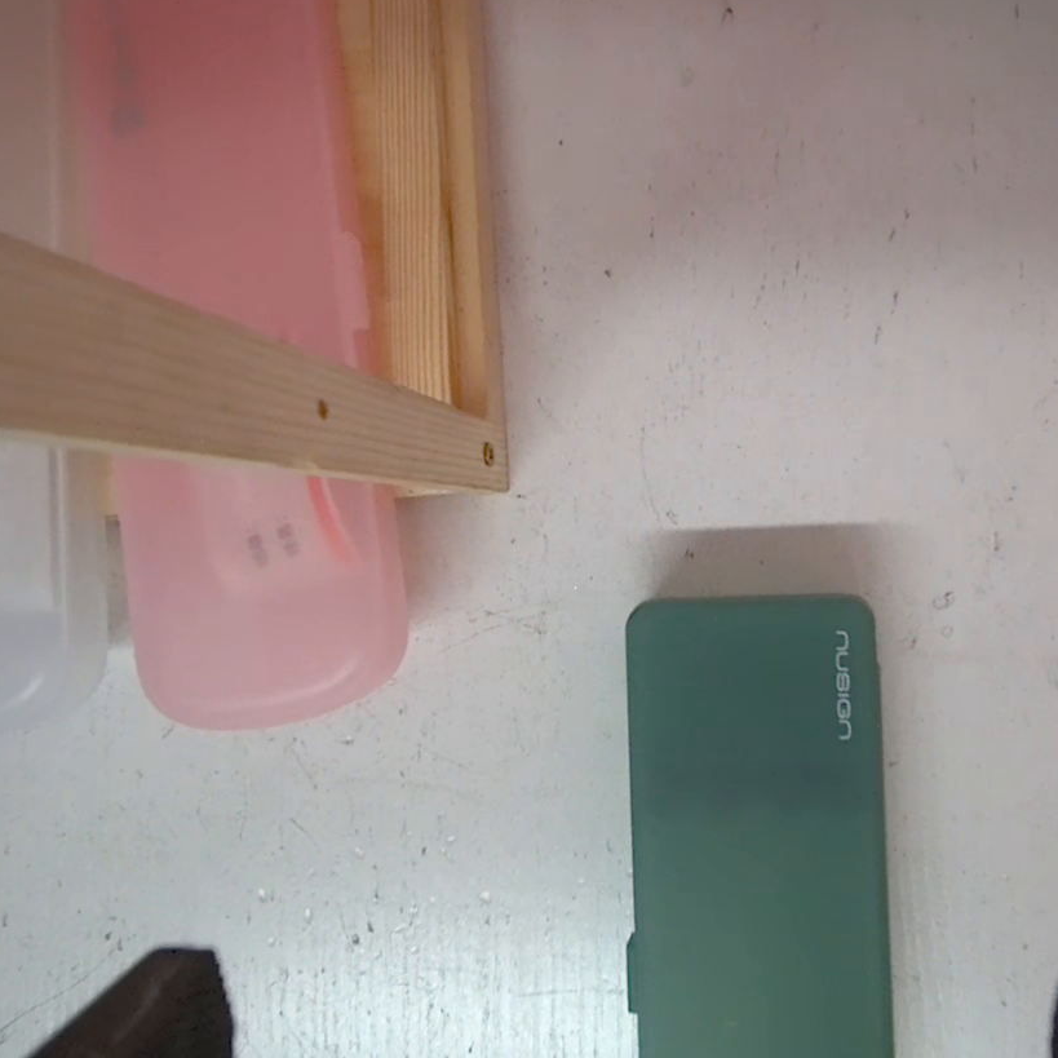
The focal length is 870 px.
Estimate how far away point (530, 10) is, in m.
0.28
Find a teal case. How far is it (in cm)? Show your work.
Location: (760, 981)
Endpoints: (627, 948), (888, 938)
Size in the image = √((888 − 627)² + (948 − 938)²) = 261 px
Actual size ≈ 7.1 cm
Depth = focal length × actual size / size in the image = 870 × 7.1 / 261 = 23.7 cm
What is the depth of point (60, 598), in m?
0.25
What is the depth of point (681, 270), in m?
0.27
